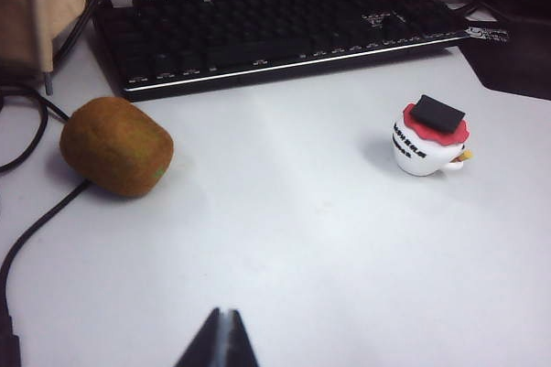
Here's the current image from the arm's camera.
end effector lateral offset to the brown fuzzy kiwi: left by 8.2 centimetres
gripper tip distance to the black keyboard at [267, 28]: 36.3 centimetres
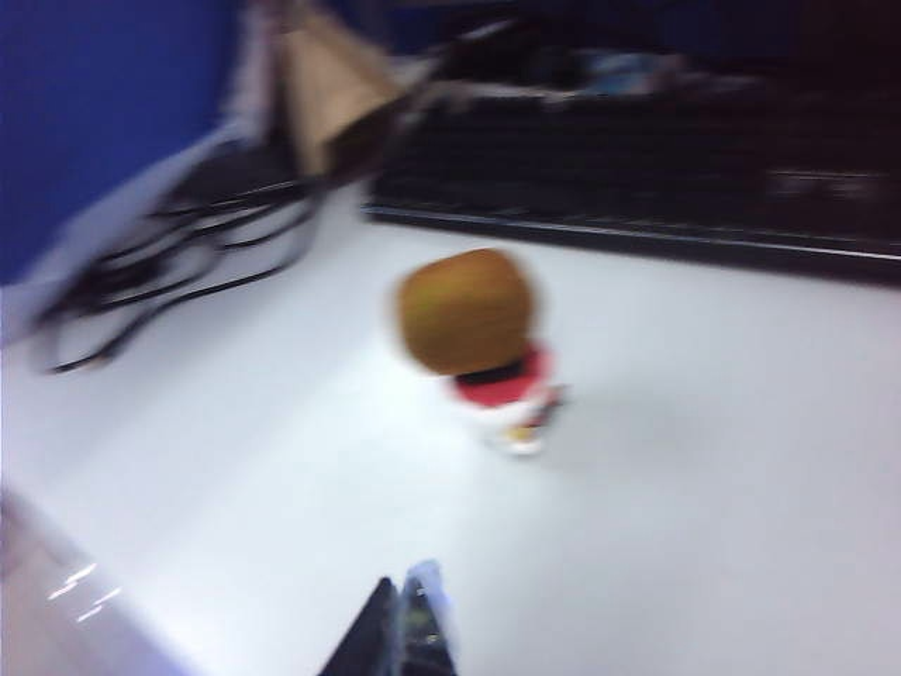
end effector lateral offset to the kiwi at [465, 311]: right by 0.8 centimetres
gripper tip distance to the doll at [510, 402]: 20.5 centimetres
